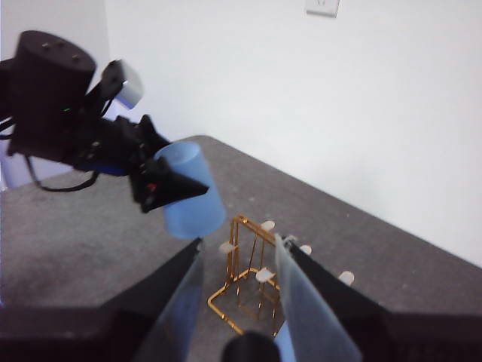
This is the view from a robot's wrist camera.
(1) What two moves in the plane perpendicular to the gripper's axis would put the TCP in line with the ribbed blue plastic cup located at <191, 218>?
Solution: left by 6.7 cm; down by 12.2 cm
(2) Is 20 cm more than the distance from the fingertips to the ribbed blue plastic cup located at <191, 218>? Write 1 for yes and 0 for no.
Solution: 0
